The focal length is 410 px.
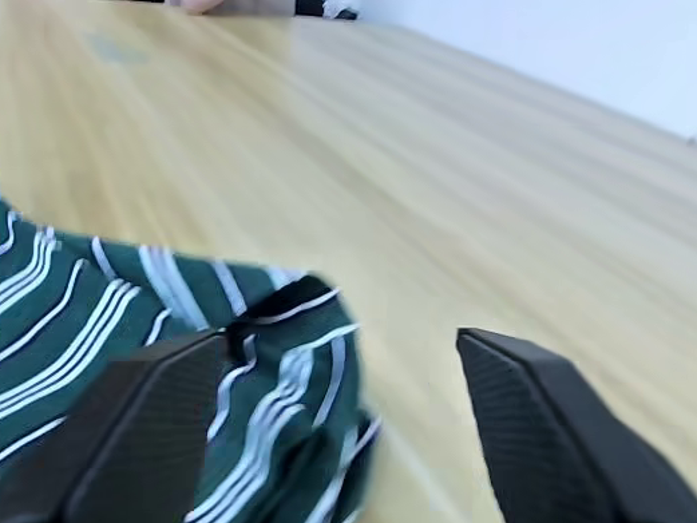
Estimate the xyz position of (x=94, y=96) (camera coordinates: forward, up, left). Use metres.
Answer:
(0.399, 0.154, 0.240)

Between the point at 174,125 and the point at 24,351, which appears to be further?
the point at 174,125

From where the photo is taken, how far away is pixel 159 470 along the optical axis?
0.225 ft

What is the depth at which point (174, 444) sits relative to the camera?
0.07 meters

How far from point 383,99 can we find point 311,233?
13.18 inches

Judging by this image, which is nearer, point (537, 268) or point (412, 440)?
point (412, 440)

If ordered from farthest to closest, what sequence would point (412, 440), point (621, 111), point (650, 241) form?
point (621, 111) → point (650, 241) → point (412, 440)

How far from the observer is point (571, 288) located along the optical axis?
10.52 inches

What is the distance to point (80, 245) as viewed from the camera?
202mm

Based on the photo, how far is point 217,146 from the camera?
0.36 meters

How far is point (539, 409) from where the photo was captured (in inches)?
2.54

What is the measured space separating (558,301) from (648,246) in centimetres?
14.0

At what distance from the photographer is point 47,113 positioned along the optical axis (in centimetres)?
35.6

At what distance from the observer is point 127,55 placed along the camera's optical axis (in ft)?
1.69

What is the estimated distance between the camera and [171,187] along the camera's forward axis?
0.949 feet

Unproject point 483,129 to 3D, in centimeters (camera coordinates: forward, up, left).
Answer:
(51.1, 15.9, -16.3)

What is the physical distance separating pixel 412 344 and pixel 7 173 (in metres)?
0.29

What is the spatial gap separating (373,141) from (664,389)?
1.049 feet

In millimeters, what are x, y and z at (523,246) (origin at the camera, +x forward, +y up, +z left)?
(302, 10, -129)

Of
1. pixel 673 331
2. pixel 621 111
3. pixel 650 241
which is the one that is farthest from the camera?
pixel 621 111

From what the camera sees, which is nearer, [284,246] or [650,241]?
[284,246]

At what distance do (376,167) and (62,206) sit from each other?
0.789 feet

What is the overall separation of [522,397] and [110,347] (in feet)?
0.54
